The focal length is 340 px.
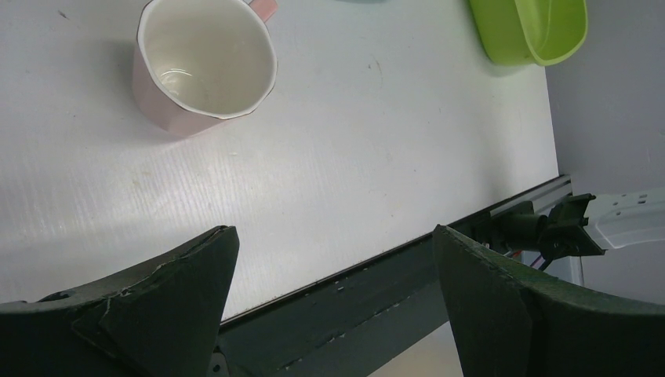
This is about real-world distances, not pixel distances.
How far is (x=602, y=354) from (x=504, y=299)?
31 millimetres

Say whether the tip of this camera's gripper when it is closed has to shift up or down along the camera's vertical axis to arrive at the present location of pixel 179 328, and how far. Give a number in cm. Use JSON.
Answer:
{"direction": "down", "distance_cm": 2.1}

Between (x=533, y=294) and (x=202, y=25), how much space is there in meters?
0.248

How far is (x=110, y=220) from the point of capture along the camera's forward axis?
26.7 centimetres

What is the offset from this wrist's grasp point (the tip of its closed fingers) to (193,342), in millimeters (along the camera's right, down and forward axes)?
(-44, 29, -43)

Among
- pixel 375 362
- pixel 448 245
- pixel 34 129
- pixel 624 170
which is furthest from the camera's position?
pixel 624 170

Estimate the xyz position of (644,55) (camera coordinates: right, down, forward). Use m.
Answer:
(0.584, -0.260, 0.640)

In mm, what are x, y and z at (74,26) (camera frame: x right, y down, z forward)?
(-201, -126, 256)

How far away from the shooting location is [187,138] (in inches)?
11.87

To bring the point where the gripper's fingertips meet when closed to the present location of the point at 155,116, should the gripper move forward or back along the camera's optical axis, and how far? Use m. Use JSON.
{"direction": "forward", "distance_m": 0.104}

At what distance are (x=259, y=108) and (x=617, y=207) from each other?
0.472 metres

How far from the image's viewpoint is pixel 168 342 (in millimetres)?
91

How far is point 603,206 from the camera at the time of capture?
46.1 centimetres

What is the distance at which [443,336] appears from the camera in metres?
0.497

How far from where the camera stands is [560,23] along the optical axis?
670mm

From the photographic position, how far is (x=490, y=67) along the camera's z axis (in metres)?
0.584

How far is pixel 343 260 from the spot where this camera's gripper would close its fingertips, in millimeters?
255

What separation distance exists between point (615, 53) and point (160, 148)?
0.838m

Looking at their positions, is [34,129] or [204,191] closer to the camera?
[34,129]

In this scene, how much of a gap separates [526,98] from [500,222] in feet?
0.855

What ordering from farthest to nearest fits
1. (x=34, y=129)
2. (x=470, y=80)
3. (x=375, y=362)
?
1. (x=470, y=80)
2. (x=375, y=362)
3. (x=34, y=129)

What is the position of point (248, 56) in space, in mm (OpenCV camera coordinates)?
(-61, -94, 234)

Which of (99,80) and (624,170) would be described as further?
(624,170)

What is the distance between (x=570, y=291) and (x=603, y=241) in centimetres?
47.9

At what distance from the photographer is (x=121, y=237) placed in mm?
271

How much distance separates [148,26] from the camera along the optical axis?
0.192 m
